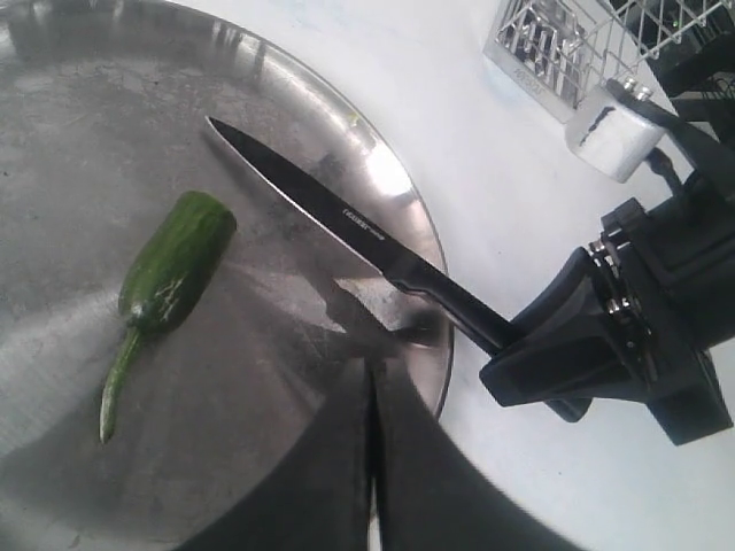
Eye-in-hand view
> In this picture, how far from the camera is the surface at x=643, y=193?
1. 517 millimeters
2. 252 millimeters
1
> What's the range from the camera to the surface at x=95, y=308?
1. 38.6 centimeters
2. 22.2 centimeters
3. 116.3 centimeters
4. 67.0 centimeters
2
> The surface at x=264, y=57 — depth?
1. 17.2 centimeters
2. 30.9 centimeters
2
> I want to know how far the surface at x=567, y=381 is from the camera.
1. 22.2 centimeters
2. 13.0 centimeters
1
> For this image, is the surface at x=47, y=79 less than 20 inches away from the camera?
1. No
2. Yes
2
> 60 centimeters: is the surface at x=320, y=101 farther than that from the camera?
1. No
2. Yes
1
